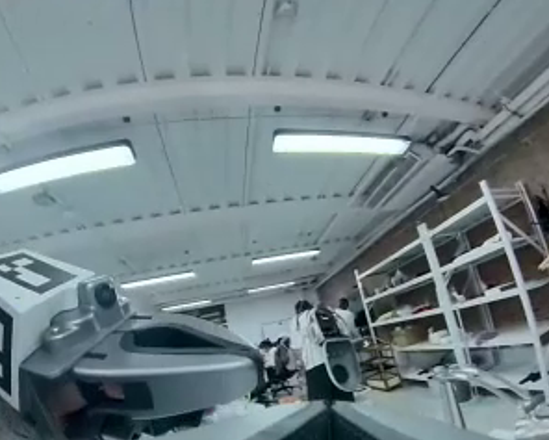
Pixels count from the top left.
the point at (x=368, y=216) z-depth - 4.6 metres.
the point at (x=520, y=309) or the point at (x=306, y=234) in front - The point at (x=520, y=309).
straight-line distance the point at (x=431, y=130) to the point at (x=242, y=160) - 2.1 metres.
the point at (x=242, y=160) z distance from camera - 2.9 metres.
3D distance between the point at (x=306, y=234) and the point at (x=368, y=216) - 1.2 metres.
